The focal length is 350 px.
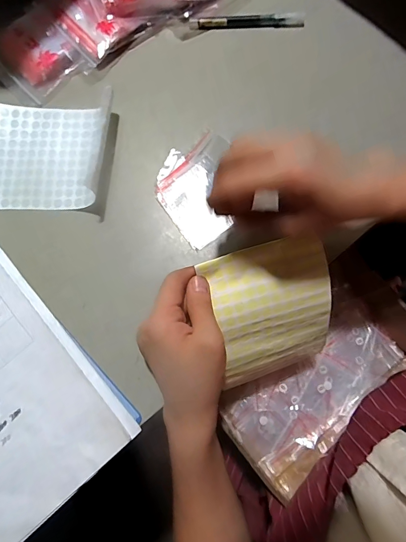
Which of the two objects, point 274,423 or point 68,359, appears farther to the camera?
point 274,423

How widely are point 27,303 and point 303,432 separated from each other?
34.8cm

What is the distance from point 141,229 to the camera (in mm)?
381

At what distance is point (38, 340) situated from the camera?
1.106 ft

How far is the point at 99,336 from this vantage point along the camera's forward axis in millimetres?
346

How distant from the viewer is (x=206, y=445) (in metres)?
0.293

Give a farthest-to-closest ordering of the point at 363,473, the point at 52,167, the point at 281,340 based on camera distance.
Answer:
the point at 52,167, the point at 281,340, the point at 363,473

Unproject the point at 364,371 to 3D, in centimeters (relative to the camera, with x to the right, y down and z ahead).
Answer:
(20.5, 12.7, 43.9)

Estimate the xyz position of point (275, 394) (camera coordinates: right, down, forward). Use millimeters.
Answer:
(90, 153, 429)

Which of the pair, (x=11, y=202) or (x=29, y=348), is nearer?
(x=29, y=348)

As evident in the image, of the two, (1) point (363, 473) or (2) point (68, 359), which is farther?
(2) point (68, 359)

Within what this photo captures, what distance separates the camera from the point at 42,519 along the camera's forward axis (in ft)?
0.988

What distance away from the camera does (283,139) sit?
256mm

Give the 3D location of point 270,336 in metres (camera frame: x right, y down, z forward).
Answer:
(0.068, 0.066, 0.347)

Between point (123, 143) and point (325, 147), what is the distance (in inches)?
9.49

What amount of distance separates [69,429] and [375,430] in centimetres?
26.0

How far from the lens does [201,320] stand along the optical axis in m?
0.291

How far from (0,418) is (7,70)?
1.246ft

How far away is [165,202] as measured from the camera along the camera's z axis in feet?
1.221

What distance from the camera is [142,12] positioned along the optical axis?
40.5 cm

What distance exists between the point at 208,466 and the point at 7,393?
20.0cm

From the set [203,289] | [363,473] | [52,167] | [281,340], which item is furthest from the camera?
[52,167]

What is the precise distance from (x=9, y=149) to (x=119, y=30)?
18.5 centimetres
